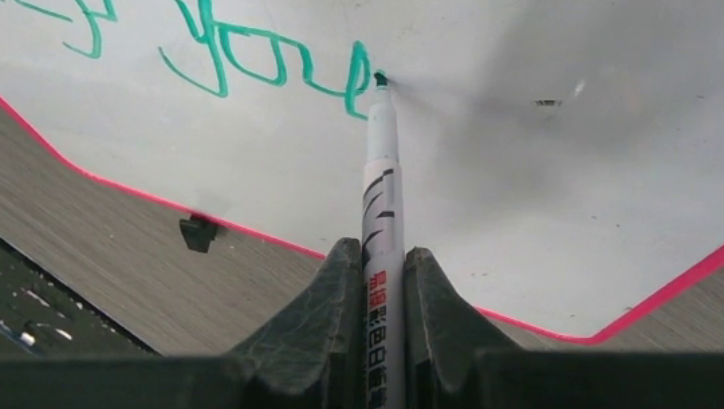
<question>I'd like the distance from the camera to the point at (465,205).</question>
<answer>9.1 in</answer>
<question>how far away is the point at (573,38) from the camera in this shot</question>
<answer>5.2 in</answer>
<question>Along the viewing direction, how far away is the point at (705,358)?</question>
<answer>1.3 in</answer>
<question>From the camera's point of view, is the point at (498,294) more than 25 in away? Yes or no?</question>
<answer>no</answer>
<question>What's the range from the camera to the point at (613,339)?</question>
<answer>14.0 in</answer>
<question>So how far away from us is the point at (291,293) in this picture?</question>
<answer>15.9 in</answer>
